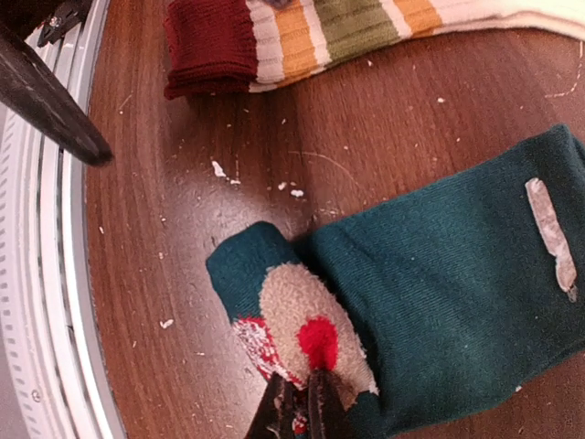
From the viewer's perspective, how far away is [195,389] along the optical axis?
0.12m

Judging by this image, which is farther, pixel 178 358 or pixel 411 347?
pixel 178 358

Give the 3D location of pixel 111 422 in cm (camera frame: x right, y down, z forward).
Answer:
(-10.9, 12.0, 13.2)

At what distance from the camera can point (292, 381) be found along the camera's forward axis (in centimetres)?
8.0

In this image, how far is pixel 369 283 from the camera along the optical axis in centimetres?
9.9

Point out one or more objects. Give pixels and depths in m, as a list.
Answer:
- teal cloth (439, 274): 0.093 m

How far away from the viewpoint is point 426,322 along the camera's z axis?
0.09 metres

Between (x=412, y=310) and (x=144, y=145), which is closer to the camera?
(x=412, y=310)

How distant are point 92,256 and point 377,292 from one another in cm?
14.8

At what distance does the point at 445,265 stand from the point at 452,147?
0.05 m

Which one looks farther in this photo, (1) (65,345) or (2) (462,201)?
(1) (65,345)

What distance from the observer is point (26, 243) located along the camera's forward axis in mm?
165

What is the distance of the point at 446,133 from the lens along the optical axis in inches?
4.35

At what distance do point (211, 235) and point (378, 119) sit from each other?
0.08 metres

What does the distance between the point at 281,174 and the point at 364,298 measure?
5.9 cm

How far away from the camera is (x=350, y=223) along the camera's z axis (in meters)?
0.11

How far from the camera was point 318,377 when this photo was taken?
0.08m

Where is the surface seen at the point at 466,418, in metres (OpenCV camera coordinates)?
(0.068, 0.080, 0.093)
